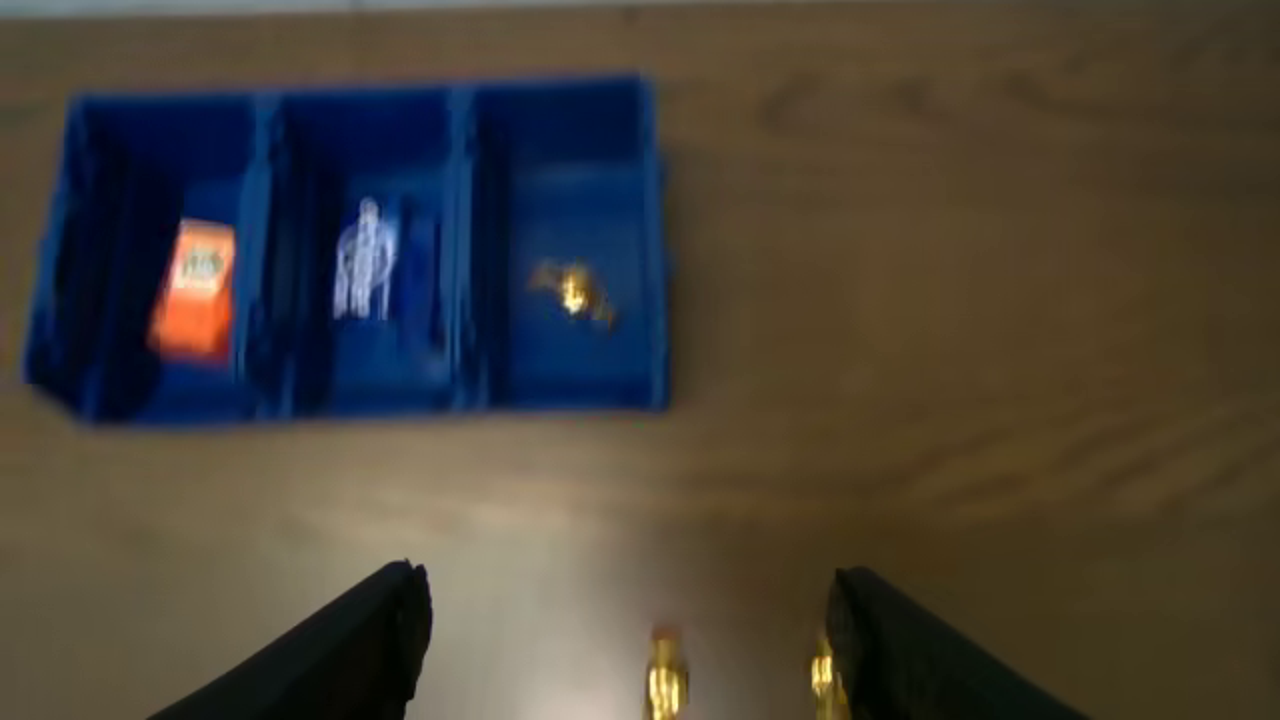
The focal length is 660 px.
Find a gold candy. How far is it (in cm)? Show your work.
Position in the image: (563, 279)
Endpoints: (541, 265), (614, 317)
Size in pixels = sqrt((614 - 541)**2 + (317 - 265)**2) = 90 px
Actual size ~ 5.5 cm
Distance from the camera = focal length * actual size / size in pixels = 660 * 5.5 / 90 = 40.3 cm
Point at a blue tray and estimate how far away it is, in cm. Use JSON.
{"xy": [509, 167], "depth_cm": 38.8}
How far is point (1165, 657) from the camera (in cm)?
34.8
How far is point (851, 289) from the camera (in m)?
0.40
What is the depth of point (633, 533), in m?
0.36
